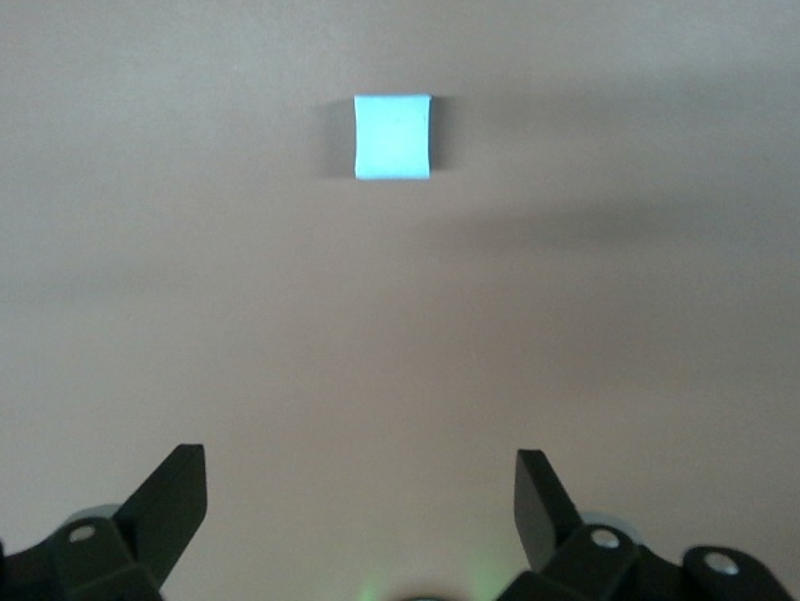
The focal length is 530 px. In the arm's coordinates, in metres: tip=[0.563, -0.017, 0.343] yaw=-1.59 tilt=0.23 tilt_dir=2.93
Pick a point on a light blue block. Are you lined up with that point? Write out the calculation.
Light blue block: pixel (391, 121)
Where the gripper would land: (398, 231)
Gap right in the picture ≈ -0.001 m
Gap up in the picture ≈ 0.100 m
Picture right, in the arm's axes = (cos(yaw), sin(yaw)) = (cos(-1.59), sin(-1.59)) = (-0.019, -1.000)
Picture up, in the arm's axes = (-sin(yaw), cos(yaw)) = (1.000, -0.019)
Move = gap right × picture right + gap up × picture up = -0.001 × (-0.019, -1.000) + 0.100 × (1.000, -0.019) = (0.100, -0.001) m
New position = tip + move = (0.563, -0.017) + (0.100, -0.001) = (0.663, -0.018) m
Distance to move = √(0.100² + (-0.001)²) = 0.100 m
Lined up (within 0.02 m)? 0.100 ≥ 0.02, so no
